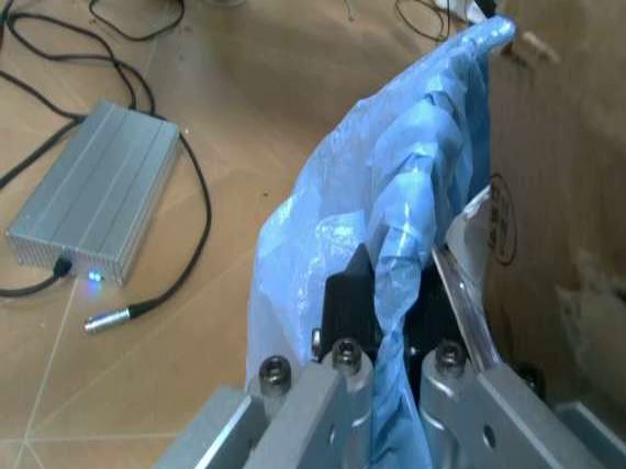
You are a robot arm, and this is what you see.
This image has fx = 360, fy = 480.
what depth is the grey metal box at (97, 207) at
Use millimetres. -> 511 millimetres
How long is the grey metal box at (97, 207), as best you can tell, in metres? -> 0.242 metres
